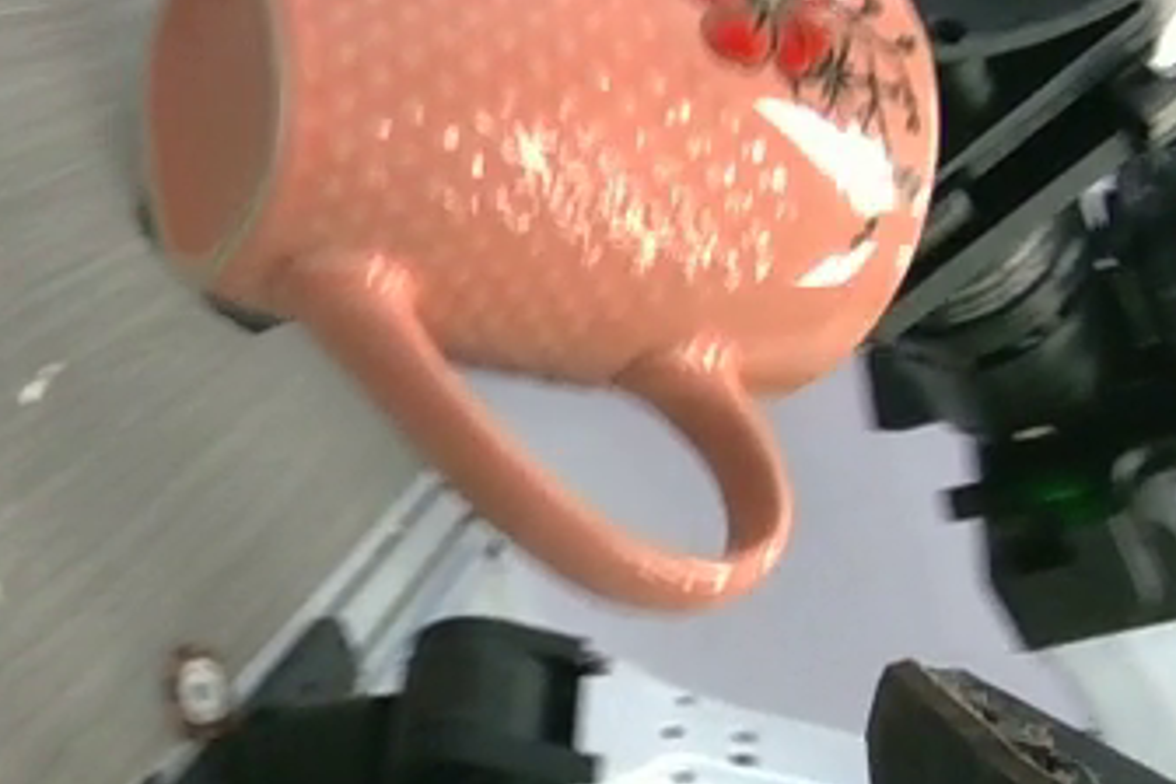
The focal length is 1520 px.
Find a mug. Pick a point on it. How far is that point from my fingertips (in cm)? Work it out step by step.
Where the fingertips would meet: at (439, 673), depth ≈ 14.9 cm
Mug: at (540, 117), depth ≈ 20.1 cm
Forward = object depth - fingertip depth = 20.1 - 14.9 = 5.2 cm
Right of the fingertips ≈ 1.2 cm
Down from the fingertips ≈ -6.7 cm
Total distance = √(forward² + right² + down²) = √(5.2² + 1.2² + (-6.7)²) = 8.6 cm
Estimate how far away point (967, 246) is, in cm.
31.3
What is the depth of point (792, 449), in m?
0.85
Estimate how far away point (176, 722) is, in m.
0.61
